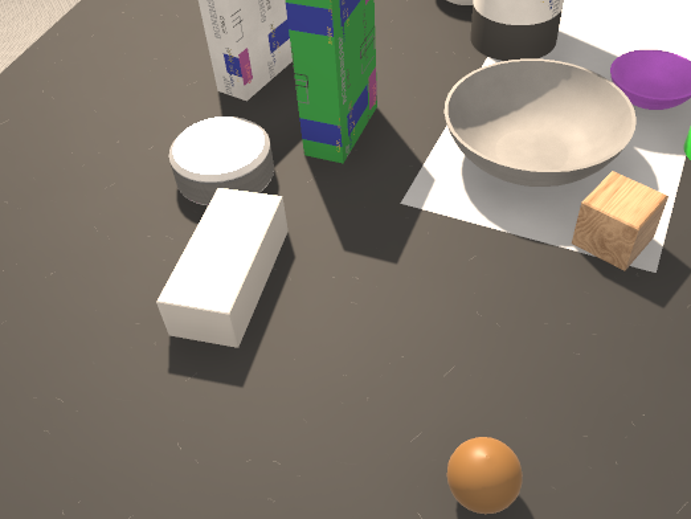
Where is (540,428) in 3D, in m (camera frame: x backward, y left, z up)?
(-0.467, -0.123, -0.107)

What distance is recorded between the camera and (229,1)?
2.131 ft

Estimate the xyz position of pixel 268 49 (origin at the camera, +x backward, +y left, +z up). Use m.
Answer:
(-0.723, 0.075, 0.203)

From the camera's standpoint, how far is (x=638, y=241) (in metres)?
0.536

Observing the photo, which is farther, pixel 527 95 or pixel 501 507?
pixel 527 95

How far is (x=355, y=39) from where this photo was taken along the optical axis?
60.7 centimetres

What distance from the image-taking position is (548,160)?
63.4 centimetres

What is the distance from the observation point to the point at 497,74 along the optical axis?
0.666 meters

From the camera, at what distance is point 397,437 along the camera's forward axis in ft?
1.536

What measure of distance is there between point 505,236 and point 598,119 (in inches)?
5.91

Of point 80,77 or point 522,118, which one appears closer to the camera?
point 522,118

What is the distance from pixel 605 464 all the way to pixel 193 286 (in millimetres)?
290

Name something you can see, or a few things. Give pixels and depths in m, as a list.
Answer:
- ball [485,475]: 0.404 m
- box [332,50]: 0.571 m
- block [618,220]: 0.526 m

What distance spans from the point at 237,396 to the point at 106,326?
0.396 ft

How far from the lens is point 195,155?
0.616 meters

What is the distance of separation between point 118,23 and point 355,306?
19.51 inches

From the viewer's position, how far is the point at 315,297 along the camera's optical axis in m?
0.551
